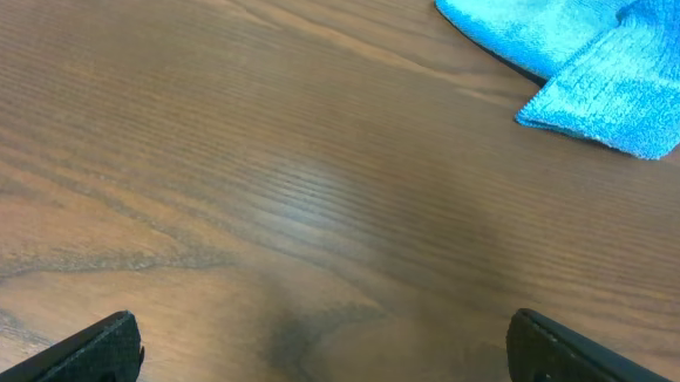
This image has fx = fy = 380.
The up/down offset of the blue cloth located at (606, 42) from the tool axis, in the gripper's frame, is 2.4 inches up.
In this image, the depth of the blue cloth is roughly 11.1 inches.
For the fingers to line up with the blue cloth, the hand should shift 8.5 inches to the right.
